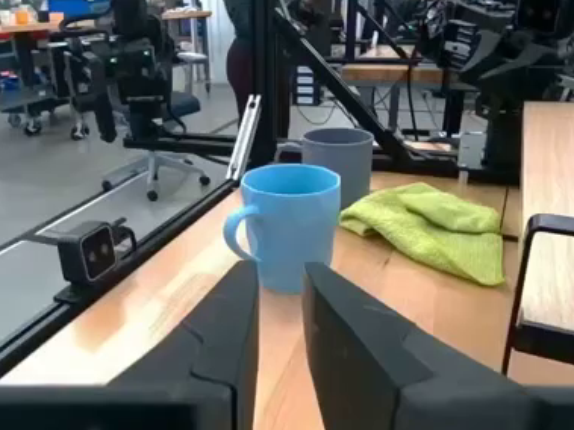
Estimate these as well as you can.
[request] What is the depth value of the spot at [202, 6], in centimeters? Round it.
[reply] 431 cm
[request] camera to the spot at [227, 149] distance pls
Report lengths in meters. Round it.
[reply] 0.86 m
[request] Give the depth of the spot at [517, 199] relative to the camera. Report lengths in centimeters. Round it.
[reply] 66 cm
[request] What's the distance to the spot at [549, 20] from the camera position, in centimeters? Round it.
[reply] 53 cm
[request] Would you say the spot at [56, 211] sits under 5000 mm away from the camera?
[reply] Yes
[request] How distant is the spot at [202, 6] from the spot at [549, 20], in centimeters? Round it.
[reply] 425 cm
